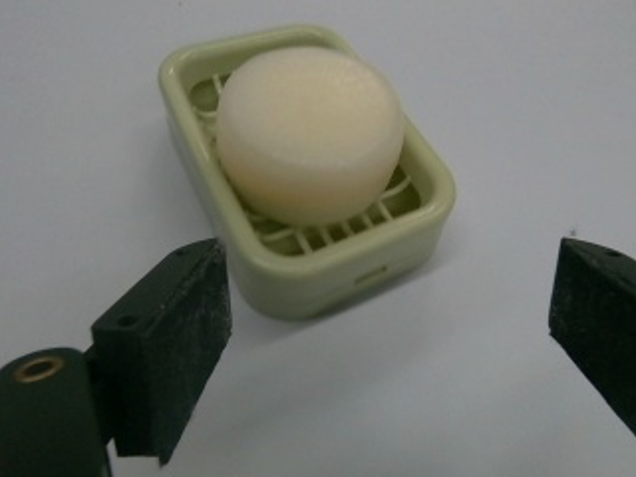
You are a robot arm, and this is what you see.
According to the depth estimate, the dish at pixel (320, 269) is 0.14 metres from the camera.
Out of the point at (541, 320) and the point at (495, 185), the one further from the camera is the point at (495, 185).
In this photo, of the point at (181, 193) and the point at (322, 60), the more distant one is the point at (181, 193).
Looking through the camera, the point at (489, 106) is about 0.23 metres away.
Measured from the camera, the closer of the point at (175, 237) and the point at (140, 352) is the point at (140, 352).
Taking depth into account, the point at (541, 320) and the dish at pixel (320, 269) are 0.09 metres apart.
